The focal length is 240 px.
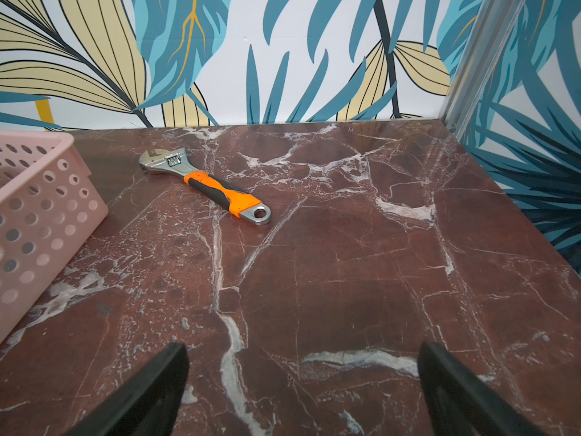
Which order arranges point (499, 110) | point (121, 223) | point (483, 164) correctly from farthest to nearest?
point (483, 164) > point (499, 110) > point (121, 223)

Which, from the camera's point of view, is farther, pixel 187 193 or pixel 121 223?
pixel 187 193

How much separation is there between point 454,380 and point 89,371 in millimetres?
222

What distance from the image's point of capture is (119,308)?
0.677ft

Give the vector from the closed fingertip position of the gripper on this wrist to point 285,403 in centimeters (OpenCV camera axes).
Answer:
(-0.8, 6.3, 6.6)

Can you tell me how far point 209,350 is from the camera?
18.4cm

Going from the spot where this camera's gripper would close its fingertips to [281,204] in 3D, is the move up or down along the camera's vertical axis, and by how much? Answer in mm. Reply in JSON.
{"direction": "up", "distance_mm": 64}

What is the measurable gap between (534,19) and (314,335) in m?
0.444

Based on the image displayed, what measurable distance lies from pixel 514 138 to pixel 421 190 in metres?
0.179

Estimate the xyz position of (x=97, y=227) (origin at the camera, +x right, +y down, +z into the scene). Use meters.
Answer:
(-0.197, 0.009, 0.262)

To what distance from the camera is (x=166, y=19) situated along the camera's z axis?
0.336m

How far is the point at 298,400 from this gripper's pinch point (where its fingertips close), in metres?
0.091

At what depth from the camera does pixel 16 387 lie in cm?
17.3

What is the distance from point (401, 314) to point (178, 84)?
1.392ft

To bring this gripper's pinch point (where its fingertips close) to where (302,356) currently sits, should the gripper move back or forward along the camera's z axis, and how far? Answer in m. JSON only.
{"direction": "forward", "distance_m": 0.083}

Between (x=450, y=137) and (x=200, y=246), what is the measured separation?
1.248 feet

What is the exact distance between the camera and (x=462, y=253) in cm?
23.0

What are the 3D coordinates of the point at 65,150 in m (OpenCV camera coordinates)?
(-0.182, -0.051, 0.207)

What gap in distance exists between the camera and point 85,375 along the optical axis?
17.6 centimetres

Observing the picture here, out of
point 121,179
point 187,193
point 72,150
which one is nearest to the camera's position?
point 72,150

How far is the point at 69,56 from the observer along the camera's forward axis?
0.361m

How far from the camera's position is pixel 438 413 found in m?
0.082

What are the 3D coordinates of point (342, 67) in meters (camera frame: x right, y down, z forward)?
(0.084, -0.223, 0.383)

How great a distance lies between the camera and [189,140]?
370 millimetres

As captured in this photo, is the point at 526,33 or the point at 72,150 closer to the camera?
the point at 72,150

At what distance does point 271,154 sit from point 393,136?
0.621 ft

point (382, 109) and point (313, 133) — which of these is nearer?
point (313, 133)
